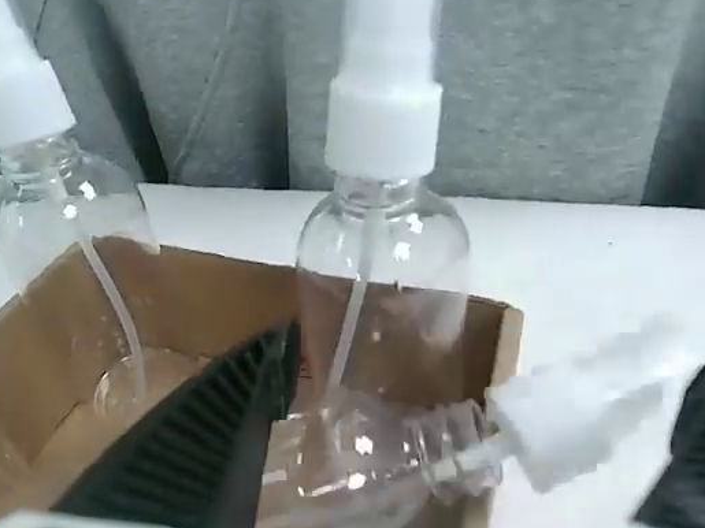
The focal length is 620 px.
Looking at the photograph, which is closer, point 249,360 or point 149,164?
point 249,360

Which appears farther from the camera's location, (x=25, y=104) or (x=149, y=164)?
(x=149, y=164)

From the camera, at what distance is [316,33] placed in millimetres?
328

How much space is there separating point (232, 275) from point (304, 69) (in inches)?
6.10

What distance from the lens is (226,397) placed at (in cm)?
10.8

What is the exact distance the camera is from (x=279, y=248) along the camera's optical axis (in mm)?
340

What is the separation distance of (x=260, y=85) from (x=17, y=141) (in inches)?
8.20

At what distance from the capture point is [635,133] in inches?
13.28

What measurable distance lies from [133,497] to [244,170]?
0.329 m

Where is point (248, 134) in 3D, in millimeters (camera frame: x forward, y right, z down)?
(380, -64, -80)

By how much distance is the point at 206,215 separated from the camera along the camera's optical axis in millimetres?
371

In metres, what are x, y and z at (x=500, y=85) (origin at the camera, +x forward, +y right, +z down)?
(0.328, 0.078, -0.094)

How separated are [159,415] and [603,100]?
0.299 metres

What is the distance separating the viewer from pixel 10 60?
0.160m

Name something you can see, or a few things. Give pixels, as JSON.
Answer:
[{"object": "bottle", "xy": [362, 464]}]

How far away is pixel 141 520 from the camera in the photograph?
80mm

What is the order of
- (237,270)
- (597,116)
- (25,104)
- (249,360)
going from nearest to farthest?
1. (249,360)
2. (25,104)
3. (237,270)
4. (597,116)

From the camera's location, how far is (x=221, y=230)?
356 millimetres
